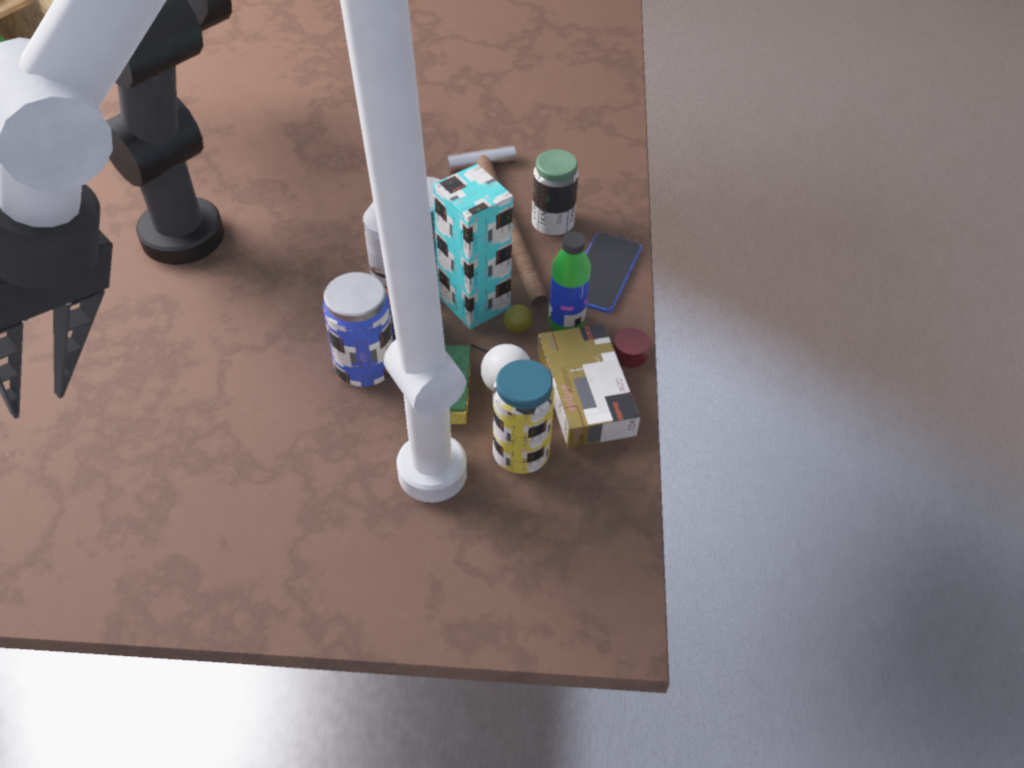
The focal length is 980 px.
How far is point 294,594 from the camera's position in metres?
1.11

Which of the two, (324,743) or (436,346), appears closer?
(436,346)

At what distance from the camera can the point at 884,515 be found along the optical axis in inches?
87.43

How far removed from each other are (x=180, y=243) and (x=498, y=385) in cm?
58.7

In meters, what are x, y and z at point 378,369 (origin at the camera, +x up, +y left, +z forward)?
(0.019, 0.174, 1.275)

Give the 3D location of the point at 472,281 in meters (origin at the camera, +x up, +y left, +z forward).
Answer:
(0.136, 0.052, 1.297)

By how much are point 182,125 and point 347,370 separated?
40.1 centimetres

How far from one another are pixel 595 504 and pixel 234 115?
958mm

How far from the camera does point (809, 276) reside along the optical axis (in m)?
2.70

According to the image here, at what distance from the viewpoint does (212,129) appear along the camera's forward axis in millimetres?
1640

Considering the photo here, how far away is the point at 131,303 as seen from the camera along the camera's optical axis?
4.545ft

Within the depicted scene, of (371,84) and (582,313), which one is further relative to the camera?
(582,313)

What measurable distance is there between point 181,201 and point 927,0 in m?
3.23

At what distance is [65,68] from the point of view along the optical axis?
1.857 ft

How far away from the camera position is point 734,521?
220.3 cm

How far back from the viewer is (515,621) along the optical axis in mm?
1091

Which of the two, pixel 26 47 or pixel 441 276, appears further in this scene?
pixel 441 276
